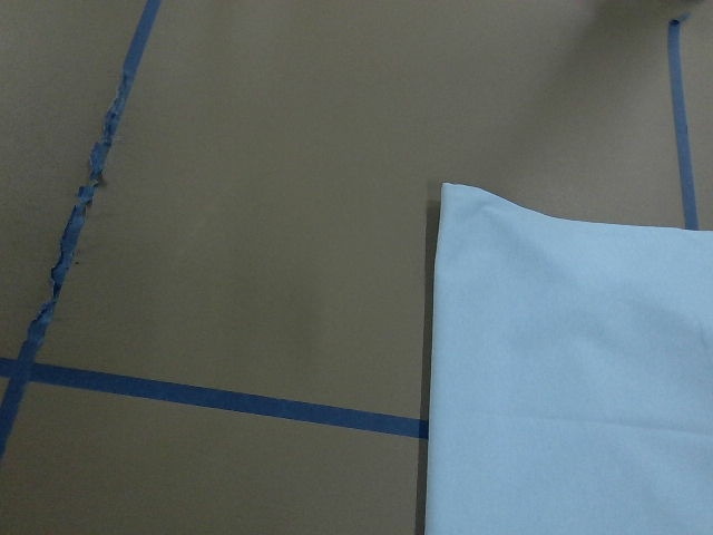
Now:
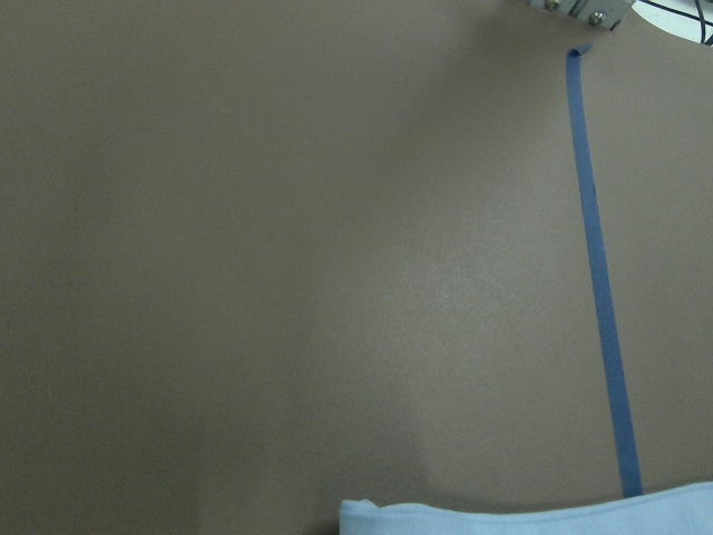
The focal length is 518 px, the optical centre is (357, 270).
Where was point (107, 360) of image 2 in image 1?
[388, 242]
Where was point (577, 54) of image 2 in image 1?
[677, 22]
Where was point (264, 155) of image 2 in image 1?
[457, 117]
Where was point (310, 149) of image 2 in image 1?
[485, 112]
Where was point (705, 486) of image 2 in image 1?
out of view
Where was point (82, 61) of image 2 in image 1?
[340, 62]
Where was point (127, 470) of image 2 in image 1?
[408, 298]
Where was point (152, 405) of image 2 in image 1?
[414, 266]
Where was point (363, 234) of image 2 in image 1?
[524, 167]
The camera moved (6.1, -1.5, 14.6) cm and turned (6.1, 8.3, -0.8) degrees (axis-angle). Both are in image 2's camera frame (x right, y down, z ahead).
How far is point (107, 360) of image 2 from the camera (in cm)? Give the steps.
Same point in image 1: (388, 242)
Lens distortion: small
Without the rotation = (388, 242) rotated by (-6.1, -8.3, 0.8) degrees = (313, 297)
Disparity in x = 313 - 107 = 206 px
Pixels from centre = 313 - 357 = -44 px
Depth = (focal length × move right - pixels from centre × move ahead) / disparity = (518 × 6.1 - (-44) × 14.6) / 206 = (3159.8 - (-642.4)) / 206 = 3802.2 / 206 = 18.5 cm
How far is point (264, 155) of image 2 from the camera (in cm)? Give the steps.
Same point in image 1: (457, 117)
Lens distortion: small
Without the rotation = (457, 117) rotated by (-6.1, -8.3, 0.8) degrees = (381, 178)
Disparity in x = 381 - 264 = 117 px
Pixels from centre = 381 - 357 = 24 px
Depth = (focal length × move right - pixels from centre × move ahead) / disparity = (518 × 6.1 - 24 × 14.6) / 117 = (3159.8 - 350.4) / 117 = 2809.4 / 117 = 24.0 cm
